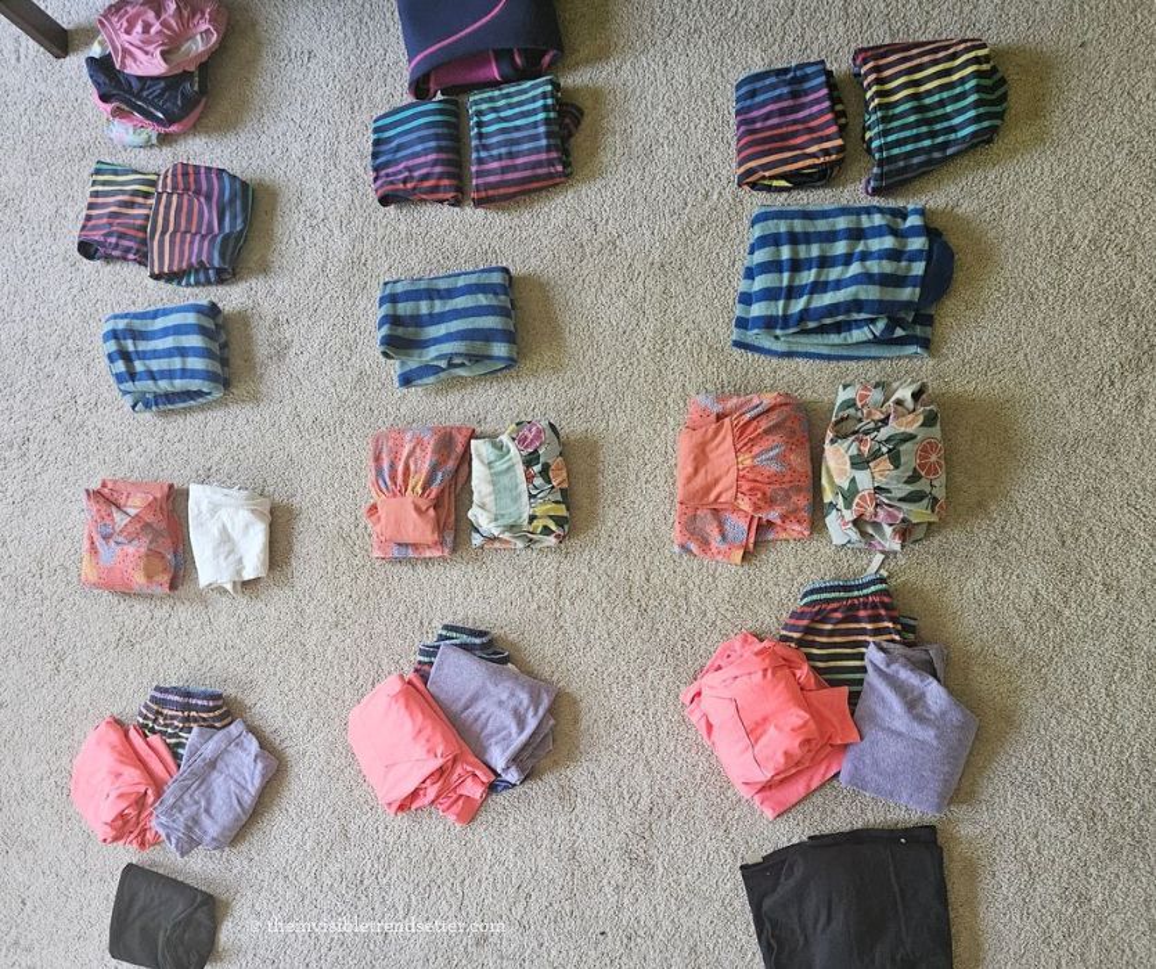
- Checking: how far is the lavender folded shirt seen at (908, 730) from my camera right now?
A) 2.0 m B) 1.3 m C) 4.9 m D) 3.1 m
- B
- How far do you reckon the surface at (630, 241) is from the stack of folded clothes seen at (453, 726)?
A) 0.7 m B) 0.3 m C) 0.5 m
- A
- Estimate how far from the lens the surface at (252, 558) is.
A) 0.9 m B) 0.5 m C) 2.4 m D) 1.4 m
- D
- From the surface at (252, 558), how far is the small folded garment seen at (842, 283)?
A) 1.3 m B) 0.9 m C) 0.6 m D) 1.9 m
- B
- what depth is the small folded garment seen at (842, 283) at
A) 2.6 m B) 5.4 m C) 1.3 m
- C
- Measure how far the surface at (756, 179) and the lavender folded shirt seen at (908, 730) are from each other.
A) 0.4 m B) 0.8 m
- B
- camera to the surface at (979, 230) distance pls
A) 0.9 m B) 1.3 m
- B
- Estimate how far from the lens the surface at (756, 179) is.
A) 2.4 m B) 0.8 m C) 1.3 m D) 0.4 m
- C
